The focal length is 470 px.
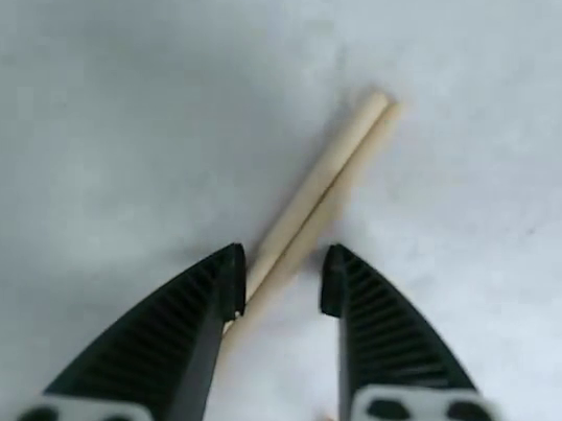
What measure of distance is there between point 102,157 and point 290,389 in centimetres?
9.1

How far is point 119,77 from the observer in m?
0.115

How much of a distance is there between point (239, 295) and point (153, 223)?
0.032m

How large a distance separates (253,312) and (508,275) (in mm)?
71

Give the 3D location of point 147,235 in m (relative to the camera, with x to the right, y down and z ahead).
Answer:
(-0.038, 0.007, 0.133)

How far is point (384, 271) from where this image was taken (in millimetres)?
134

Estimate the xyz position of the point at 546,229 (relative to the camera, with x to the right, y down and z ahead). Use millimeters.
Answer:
(69, 5, 127)

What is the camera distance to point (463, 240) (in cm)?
12.9

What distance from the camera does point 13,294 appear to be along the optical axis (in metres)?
0.143

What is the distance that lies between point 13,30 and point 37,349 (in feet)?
0.321

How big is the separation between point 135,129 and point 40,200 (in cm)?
3.6

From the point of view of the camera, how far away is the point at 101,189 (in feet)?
0.420

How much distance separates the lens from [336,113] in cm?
11.7

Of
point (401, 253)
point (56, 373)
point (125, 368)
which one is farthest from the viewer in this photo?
point (56, 373)

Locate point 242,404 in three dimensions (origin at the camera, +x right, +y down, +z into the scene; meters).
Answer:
(-0.012, 0.063, 0.156)

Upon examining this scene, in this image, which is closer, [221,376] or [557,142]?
[557,142]

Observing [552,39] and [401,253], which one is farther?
[401,253]

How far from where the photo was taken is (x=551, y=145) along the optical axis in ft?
0.386

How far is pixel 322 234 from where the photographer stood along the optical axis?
13.0 cm

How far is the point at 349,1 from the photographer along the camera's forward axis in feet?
0.351

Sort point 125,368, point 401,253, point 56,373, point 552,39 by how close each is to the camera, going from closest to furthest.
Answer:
point 125,368 < point 552,39 < point 401,253 < point 56,373

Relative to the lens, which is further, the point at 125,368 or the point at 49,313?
the point at 49,313

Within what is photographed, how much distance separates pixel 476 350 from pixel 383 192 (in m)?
0.058
